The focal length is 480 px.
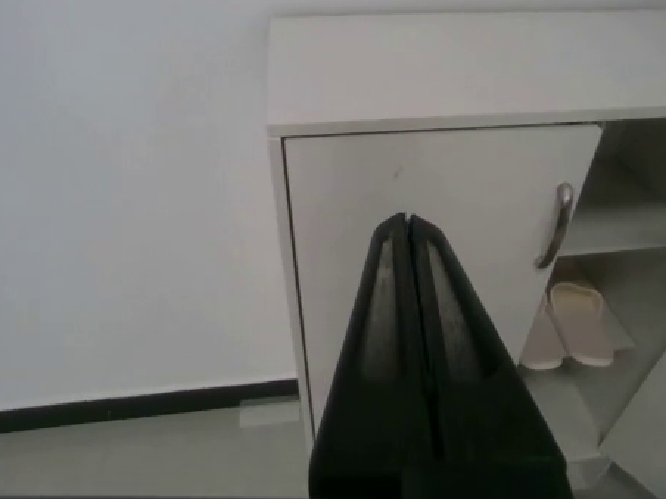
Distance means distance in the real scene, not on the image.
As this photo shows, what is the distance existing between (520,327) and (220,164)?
418 mm

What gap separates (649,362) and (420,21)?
55.4 centimetres

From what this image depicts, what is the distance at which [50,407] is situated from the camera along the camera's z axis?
91.5cm

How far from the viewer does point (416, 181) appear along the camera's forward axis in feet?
1.120

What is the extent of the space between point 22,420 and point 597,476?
1.061m

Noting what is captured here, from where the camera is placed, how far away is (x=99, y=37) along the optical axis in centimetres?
53.0

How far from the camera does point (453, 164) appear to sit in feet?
1.103

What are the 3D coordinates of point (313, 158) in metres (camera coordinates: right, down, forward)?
(-0.012, -0.060, 0.318)

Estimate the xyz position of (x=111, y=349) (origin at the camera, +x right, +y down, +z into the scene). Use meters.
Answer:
(-0.375, 0.171, 0.842)

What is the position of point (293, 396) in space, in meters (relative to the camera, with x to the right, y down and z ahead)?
(-0.076, 0.296, 0.968)

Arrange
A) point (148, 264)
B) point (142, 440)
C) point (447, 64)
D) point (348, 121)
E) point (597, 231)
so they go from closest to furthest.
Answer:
point (348, 121) < point (447, 64) < point (597, 231) < point (148, 264) < point (142, 440)

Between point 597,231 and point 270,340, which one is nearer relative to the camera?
point 597,231

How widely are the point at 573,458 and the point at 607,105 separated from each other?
0.651m

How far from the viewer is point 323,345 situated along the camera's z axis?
0.444 meters

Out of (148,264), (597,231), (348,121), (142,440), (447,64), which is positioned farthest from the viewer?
(142,440)

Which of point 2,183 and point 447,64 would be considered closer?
point 447,64

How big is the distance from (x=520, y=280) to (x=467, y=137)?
0.546 ft

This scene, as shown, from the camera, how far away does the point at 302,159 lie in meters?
0.318

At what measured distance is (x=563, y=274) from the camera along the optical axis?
2.416ft

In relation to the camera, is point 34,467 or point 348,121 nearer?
point 348,121

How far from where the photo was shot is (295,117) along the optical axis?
12.13 inches

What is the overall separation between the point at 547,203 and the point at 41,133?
22.32 inches

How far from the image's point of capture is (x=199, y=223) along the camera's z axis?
68.9cm
